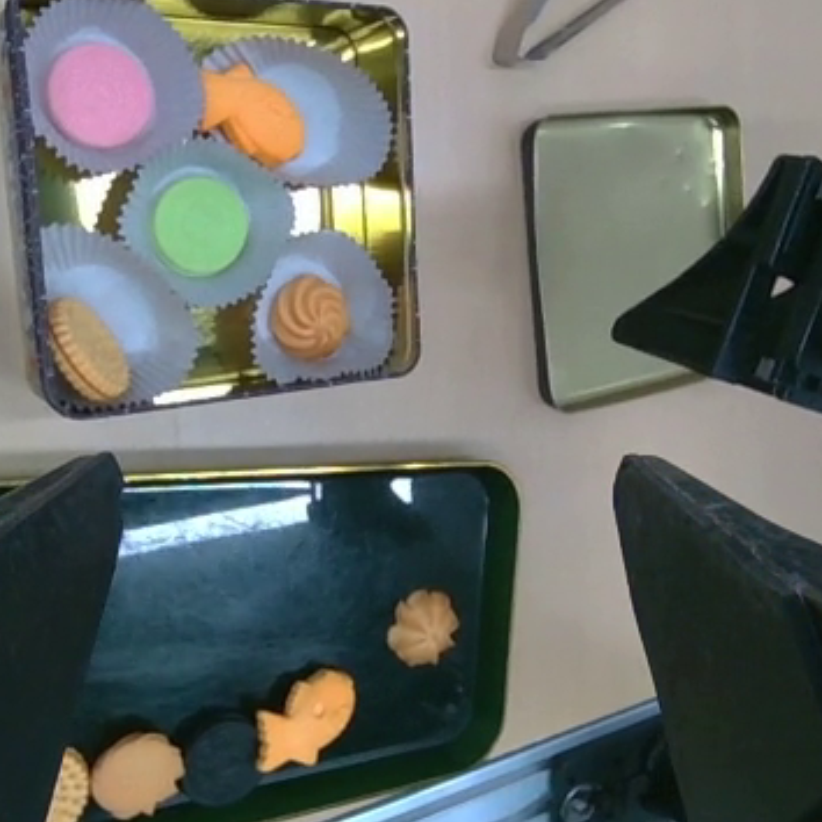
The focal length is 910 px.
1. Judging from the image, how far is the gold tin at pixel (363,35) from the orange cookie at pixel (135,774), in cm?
35.7 cm
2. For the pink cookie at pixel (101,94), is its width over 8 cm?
no
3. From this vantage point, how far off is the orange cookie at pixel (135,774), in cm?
41.8 cm
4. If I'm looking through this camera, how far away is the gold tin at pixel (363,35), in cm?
41.9 cm
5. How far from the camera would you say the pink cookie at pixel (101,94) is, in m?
0.382 m
